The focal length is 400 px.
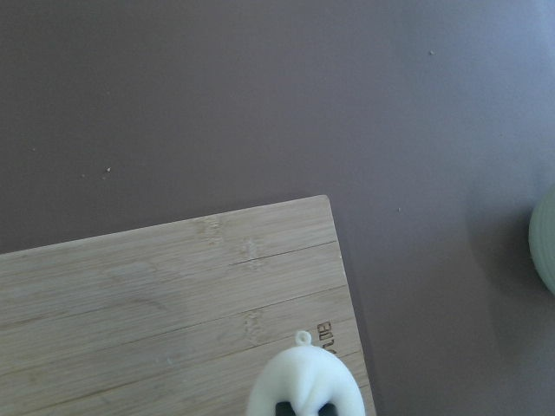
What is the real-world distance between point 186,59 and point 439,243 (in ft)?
0.793

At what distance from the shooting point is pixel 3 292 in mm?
227

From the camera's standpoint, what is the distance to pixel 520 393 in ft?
1.076

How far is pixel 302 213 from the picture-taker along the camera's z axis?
0.936 ft

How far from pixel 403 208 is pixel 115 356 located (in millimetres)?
231

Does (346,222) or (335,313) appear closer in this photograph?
(335,313)

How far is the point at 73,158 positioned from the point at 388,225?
0.230m

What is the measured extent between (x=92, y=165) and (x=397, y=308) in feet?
0.788

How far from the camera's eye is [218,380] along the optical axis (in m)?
0.253

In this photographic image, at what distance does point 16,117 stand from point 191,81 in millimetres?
113

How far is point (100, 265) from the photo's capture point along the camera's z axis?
9.57 inches

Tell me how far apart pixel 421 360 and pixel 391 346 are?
0.028 meters

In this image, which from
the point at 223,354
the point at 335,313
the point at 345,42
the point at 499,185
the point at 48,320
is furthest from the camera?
the point at 499,185

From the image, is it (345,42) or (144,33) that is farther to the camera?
(345,42)

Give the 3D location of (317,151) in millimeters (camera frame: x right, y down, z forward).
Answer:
(31, -45, 308)

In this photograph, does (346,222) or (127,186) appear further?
(346,222)

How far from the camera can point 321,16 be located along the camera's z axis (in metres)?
0.325

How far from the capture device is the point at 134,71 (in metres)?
0.277

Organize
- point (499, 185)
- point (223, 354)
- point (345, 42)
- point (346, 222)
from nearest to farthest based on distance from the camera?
point (223, 354), point (346, 222), point (345, 42), point (499, 185)

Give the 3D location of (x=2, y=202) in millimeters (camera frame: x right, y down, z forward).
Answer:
(-167, -4, 243)

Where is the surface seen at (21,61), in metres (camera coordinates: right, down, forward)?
(-0.164, -0.095, 0.257)

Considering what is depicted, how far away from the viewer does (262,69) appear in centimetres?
30.4

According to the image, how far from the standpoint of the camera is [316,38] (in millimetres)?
321
